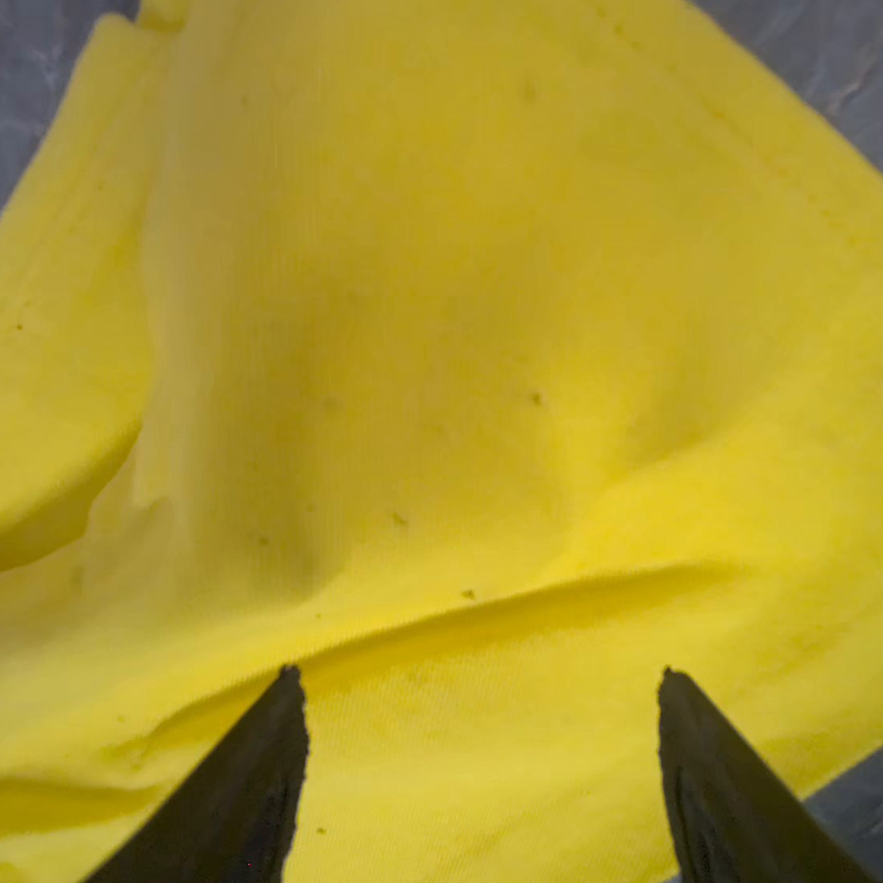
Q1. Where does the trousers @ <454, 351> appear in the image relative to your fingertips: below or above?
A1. above

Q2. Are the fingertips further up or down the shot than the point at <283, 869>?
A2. up

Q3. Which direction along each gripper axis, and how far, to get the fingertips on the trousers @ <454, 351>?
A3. 0.005 m to the left; 0.045 m up; 0.047 m forward

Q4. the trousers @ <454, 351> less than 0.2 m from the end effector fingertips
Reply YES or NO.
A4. YES

